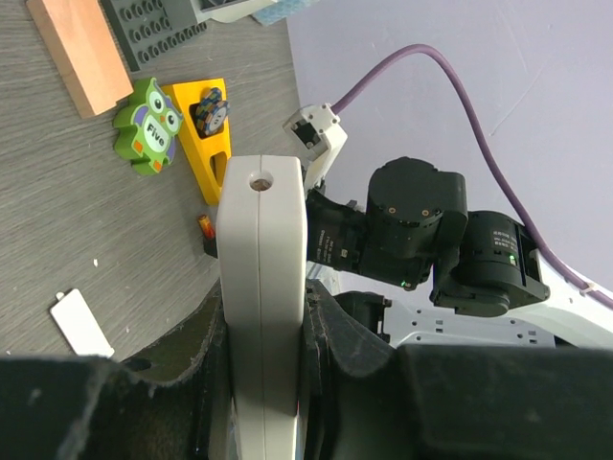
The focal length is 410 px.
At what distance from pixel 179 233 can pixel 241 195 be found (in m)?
0.309

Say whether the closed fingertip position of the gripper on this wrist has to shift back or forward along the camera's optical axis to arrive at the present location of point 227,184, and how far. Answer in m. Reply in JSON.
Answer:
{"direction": "back", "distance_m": 0.053}

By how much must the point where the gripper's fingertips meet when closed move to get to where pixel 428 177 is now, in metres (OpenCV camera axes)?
(0.099, -0.056, 0.151)

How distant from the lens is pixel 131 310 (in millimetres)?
320

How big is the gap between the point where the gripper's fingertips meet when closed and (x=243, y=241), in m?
0.063

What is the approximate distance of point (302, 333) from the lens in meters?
0.104

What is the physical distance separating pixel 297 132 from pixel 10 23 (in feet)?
0.678

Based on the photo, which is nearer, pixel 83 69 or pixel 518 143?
pixel 83 69

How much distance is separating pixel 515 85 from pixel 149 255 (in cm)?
61.3

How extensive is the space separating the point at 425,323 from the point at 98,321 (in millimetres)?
377

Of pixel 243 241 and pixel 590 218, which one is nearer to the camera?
pixel 243 241

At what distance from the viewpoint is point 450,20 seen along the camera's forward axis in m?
0.654

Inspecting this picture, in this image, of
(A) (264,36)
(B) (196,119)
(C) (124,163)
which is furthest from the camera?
(A) (264,36)

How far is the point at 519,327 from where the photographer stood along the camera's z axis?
1.658 ft

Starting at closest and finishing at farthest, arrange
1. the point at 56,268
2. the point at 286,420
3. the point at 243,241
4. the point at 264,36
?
1. the point at 243,241
2. the point at 286,420
3. the point at 56,268
4. the point at 264,36

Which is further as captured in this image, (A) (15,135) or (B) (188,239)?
(B) (188,239)

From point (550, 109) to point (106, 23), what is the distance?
64.8 cm

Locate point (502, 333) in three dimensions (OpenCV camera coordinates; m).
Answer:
(0.232, 0.124, 0.505)

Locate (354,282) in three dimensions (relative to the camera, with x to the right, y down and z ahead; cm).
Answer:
(7.0, 7.7, 61.2)

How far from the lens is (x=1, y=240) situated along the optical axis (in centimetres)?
22.4

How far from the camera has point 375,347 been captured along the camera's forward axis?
85 millimetres

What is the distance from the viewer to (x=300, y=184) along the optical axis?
9.8cm

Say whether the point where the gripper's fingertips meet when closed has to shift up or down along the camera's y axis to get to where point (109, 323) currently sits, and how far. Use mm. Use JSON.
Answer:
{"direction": "down", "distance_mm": 51}

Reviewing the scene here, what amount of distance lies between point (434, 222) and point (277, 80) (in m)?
0.425

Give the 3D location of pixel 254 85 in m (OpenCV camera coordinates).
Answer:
(-0.071, -0.193, 0.550)

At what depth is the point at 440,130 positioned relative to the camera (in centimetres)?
72.0

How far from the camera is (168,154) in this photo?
342mm
